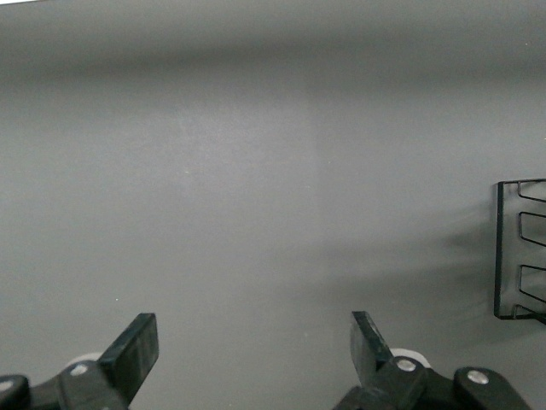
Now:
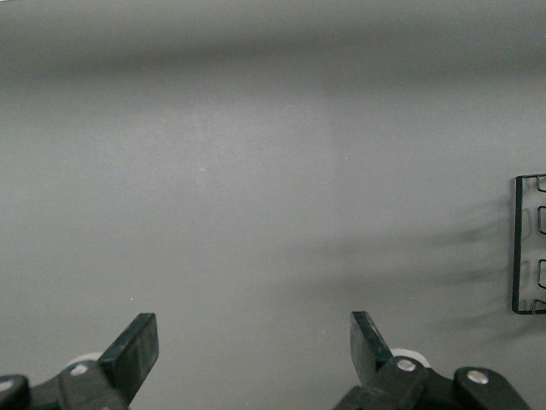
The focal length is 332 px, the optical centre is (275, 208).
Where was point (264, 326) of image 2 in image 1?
[247, 328]
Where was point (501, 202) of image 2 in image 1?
[482, 207]
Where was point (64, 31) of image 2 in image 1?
[53, 35]
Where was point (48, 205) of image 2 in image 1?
[35, 206]
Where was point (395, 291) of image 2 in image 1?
[377, 294]
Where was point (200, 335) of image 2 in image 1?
[184, 335]
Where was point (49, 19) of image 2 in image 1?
[37, 23]
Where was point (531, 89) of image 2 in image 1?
[513, 95]
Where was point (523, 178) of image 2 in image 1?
[504, 184]
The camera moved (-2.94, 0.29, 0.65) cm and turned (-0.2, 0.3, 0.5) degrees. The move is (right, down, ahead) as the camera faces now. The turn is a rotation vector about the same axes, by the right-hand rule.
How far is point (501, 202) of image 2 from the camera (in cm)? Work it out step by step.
Match in image 1: (482, 207)
Lens distortion: small
Without the rotation = (482, 207) rotated by (0.2, -0.3, -0.5) degrees = (480, 204)
Shift in x = 480 − 501 = -21 px
Pixels from centre = 480 − 275 = 205 px
Depth = (focal length × move right − pixels from centre × move ahead) ÷ shift = (332 × (-2.94) − 205 × 0.65) ÷ (-21) = (-976.08 − 133.25) ÷ (-21) = -1109.33 ÷ (-21) = 52.8 cm
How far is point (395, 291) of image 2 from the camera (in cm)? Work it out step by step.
Match in image 1: (377, 294)
Lens distortion: small
Without the rotation = (377, 294) rotated by (0.2, -0.3, -0.5) degrees = (376, 292)
Shift in x = 376 − 395 = -19 px
Pixels from centre = 376 − 275 = 101 px
Depth = (focal length × move right − pixels from centre × move ahead) ÷ shift = (332 × (-2.94) − 101 × 0.65) ÷ (-19) = (-976.08 − 65.65) ÷ (-19) = -1041.73 ÷ (-19) = 54.8 cm
